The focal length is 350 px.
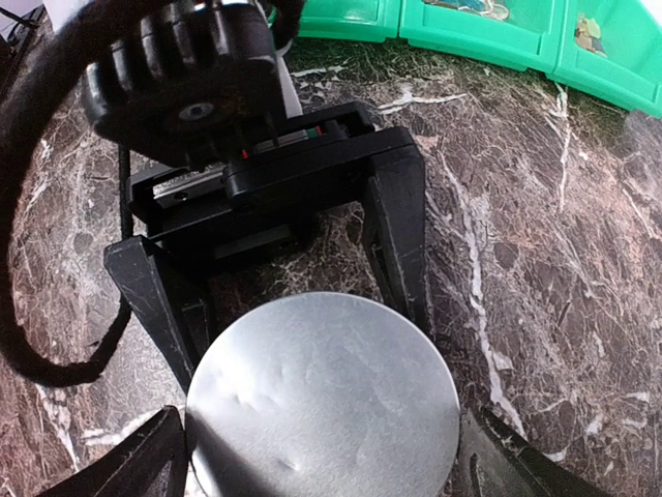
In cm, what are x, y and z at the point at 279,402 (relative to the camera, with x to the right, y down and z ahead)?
(-1.2, 4.3, 9.4)

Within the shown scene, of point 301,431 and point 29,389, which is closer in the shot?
point 301,431

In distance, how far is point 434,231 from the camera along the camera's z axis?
0.614 feet

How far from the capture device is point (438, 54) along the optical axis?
24.6 cm

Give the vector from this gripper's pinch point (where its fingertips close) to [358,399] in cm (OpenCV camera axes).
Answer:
(1.0, -1.0, 0.0)

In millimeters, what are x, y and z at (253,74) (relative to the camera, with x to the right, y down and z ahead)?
(-13, -34, 62)

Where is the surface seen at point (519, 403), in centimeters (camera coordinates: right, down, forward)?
(10.1, 7.8, 14.9)

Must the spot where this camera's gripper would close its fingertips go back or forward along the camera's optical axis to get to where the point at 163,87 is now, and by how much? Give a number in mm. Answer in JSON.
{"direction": "back", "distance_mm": 39}

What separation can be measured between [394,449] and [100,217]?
0.213m

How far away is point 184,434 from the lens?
3.63 inches

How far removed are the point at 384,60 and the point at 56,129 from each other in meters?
0.283

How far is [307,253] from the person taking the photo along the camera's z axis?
185 mm

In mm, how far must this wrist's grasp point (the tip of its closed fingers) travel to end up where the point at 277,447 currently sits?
14

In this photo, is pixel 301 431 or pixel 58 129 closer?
pixel 301 431

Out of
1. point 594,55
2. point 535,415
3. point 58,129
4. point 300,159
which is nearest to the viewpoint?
point 300,159

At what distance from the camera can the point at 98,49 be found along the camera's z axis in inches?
1.63

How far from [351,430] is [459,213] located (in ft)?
0.464

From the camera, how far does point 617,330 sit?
158mm

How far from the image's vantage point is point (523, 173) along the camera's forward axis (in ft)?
0.657

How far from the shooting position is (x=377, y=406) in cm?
9.3

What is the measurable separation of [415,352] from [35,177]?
0.983ft

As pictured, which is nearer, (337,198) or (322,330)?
(322,330)

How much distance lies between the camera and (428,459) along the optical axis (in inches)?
3.38

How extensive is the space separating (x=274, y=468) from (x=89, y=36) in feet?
0.351

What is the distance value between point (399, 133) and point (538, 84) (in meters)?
0.208

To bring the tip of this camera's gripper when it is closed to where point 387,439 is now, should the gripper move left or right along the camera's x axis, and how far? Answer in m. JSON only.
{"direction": "right", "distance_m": 0.018}

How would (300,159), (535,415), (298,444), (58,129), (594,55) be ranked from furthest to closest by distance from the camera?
(58,129)
(594,55)
(535,415)
(300,159)
(298,444)
